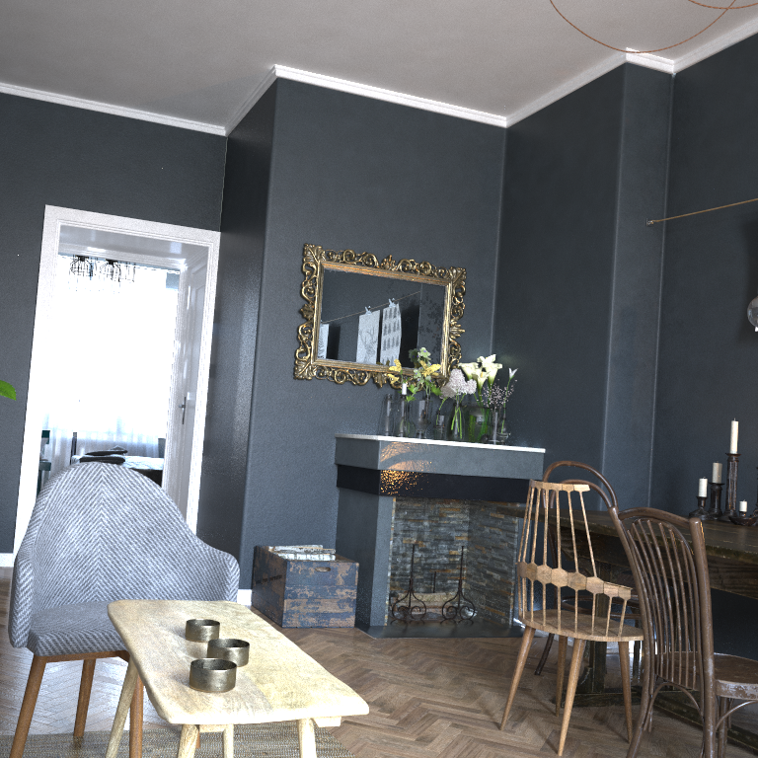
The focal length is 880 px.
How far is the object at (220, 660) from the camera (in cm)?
148.4
